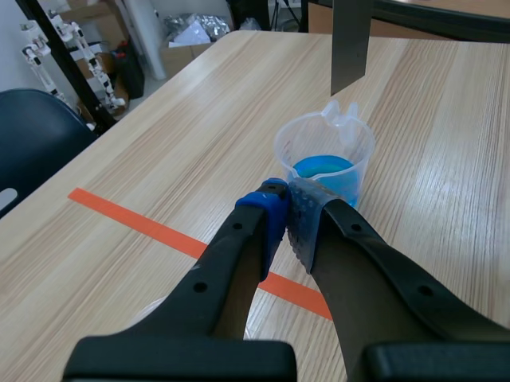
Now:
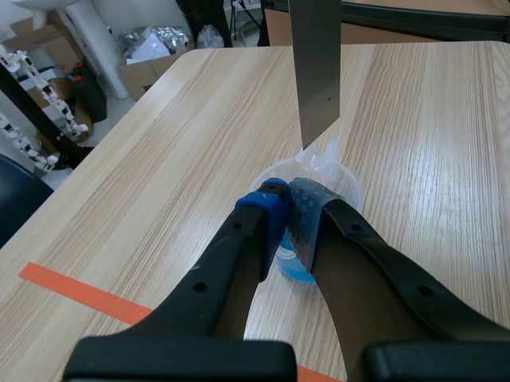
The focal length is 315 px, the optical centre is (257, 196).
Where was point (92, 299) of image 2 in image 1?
[128, 220]
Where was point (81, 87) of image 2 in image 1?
[123, 64]
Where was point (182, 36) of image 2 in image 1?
[225, 26]
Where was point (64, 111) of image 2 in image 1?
[106, 84]
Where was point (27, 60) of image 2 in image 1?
[79, 31]
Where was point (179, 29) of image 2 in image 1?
[222, 19]
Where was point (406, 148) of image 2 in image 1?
[422, 128]
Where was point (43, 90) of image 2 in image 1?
[89, 62]
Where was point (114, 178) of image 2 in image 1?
[155, 129]
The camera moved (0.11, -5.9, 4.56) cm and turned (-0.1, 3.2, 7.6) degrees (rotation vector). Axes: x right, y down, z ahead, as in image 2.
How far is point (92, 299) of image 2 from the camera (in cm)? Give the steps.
Same point in image 1: (128, 220)
Lens distortion: small
Without the rotation = (128, 220) rotated by (0.1, -3.2, -7.6) degrees = (111, 238)
Shift in y = 238 - 299 = -61 px
Pixels from centre = 238 - 196 = 42 px
Depth = (focal length * move down - pixels from centre * move ahead) / shift = (315 * (-5.9) - 42 * 4.56) / (-61) = (-1858.5 - 191.52) / (-61) = -2050.02 / (-61) = 33.6 cm
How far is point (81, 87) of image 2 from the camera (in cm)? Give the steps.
Same point in image 1: (123, 64)
Lens distortion: small
Without the rotation = (123, 64) rotated by (0.1, -3.2, -7.6) degrees = (85, 80)
Shift in y = 80 - 87 = -7 px, too small to triangulate
Depth ≈ 196.6 cm
